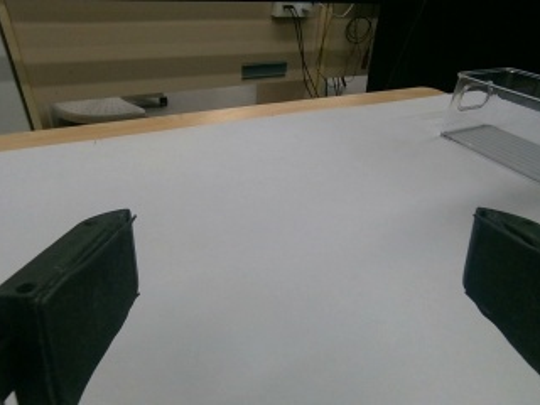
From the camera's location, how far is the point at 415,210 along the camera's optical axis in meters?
0.31

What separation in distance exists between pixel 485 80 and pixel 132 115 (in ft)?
5.22

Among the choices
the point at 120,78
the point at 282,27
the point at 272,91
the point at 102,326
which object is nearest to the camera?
the point at 102,326

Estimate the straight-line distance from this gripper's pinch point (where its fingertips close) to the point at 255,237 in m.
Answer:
0.15

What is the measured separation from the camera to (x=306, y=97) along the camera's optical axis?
67.08 inches

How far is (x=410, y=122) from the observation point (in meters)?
0.48

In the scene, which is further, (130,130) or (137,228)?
(130,130)

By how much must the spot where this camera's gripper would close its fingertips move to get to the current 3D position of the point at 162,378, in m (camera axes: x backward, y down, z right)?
(-0.056, 0.075, -0.057)

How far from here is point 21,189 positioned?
291 mm

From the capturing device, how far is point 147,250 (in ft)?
0.80

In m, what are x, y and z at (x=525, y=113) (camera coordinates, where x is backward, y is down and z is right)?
(-0.356, -0.085, 0.246)

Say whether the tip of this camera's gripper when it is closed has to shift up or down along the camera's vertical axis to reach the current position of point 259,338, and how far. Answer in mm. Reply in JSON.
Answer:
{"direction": "down", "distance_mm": 64}

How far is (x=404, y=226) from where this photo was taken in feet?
0.93

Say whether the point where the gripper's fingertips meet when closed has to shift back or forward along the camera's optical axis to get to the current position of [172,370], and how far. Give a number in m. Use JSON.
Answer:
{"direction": "forward", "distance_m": 0.060}

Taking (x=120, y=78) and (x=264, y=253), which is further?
(x=120, y=78)

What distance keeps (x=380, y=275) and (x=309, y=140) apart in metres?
0.21

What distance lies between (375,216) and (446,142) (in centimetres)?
20.2

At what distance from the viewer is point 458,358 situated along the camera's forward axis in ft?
0.63

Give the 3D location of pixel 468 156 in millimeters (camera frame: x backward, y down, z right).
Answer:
(-403, -51, 216)

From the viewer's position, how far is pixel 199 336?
191 millimetres

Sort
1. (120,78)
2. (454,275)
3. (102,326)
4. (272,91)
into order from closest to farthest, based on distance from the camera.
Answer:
(102,326), (454,275), (120,78), (272,91)

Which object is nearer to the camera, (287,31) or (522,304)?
(522,304)

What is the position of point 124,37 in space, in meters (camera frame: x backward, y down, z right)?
(-1.238, -0.565, -0.501)

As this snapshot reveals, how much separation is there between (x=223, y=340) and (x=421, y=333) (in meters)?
0.11

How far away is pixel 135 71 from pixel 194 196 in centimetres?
120.0

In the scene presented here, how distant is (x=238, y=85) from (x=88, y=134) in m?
1.18

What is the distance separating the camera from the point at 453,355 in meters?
0.19
